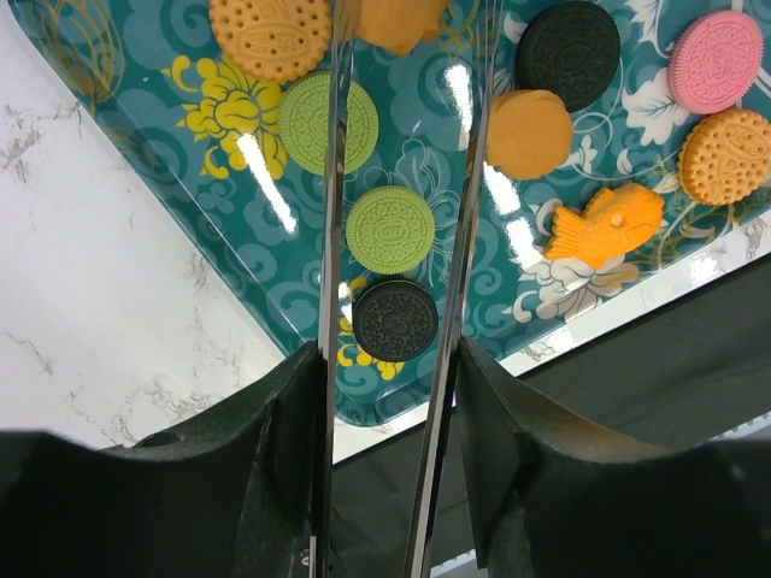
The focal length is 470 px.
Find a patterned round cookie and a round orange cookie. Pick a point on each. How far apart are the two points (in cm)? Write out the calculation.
Patterned round cookie: pixel (394, 313), depth ≈ 24.5 cm
Round orange cookie: pixel (277, 39), depth ≈ 19.2 cm
Offset in the image plane ≈ 12.5 cm
Depth offset = 24.5 - 19.2 = 5.3 cm
Total distance = √(offset in the image plane² + depth offset²) = √(12.5² + 5.3²) = 13.6 cm
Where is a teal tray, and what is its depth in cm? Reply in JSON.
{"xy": [194, 123], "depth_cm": 21.1}
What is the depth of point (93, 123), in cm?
21.0
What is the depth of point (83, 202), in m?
0.222
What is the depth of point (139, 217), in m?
0.228
